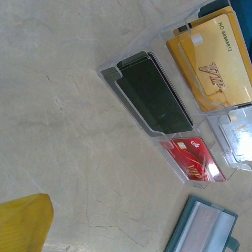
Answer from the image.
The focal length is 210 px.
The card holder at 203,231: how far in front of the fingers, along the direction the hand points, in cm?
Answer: 15.2 cm.
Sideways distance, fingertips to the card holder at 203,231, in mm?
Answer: 80 mm right.
